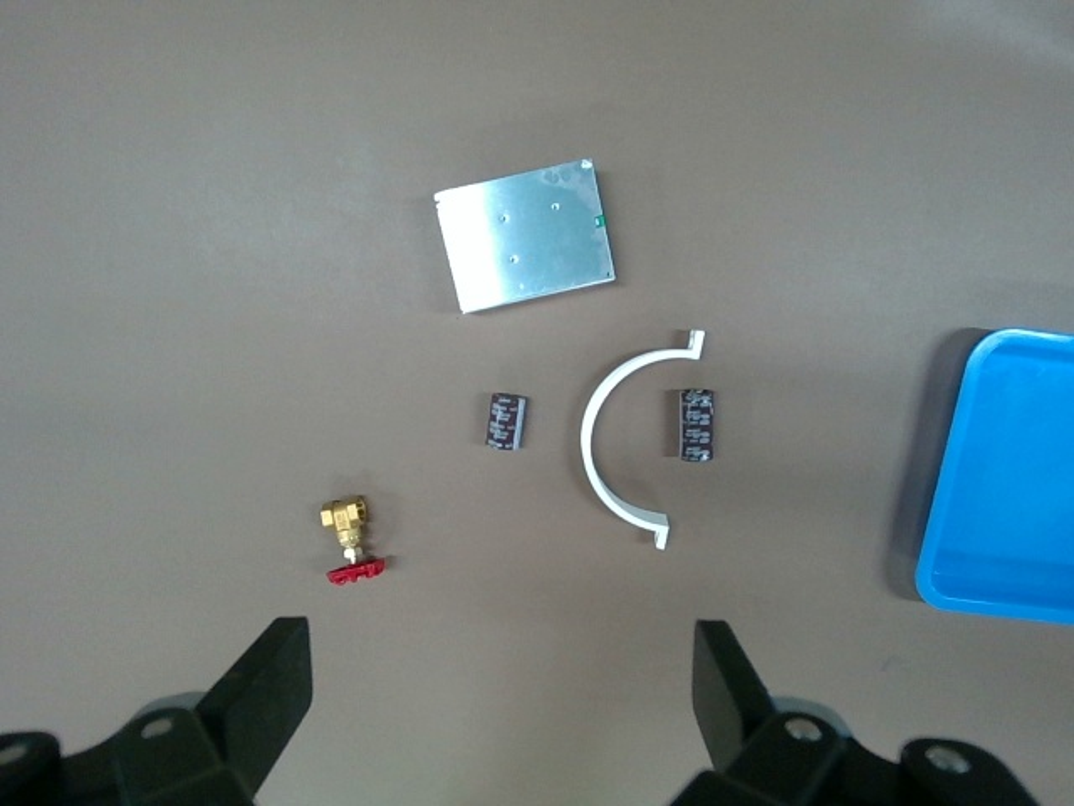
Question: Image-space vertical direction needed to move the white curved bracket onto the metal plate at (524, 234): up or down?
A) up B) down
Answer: A)

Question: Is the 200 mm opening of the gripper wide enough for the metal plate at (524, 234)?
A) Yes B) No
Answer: A)

